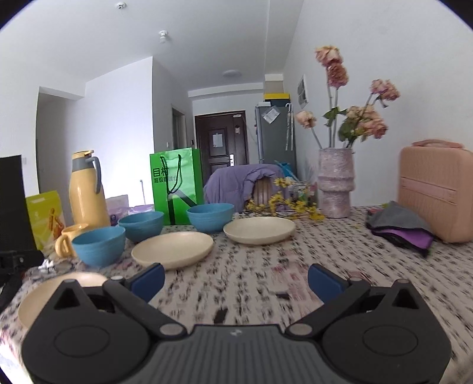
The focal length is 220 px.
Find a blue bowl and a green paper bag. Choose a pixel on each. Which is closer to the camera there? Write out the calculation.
Blue bowl: pixel (207, 218), depth ≈ 63.7 cm
Green paper bag: pixel (176, 171), depth ≈ 76.9 cm
Depths: 63.7 < 76.9
Answer: blue bowl
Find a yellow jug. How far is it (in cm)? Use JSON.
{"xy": [86, 190], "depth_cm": 63.2}
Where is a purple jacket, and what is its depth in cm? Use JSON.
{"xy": [230, 184], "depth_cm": 145.4}
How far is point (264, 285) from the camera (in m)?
0.37
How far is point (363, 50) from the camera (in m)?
0.80
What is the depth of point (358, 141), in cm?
116.5
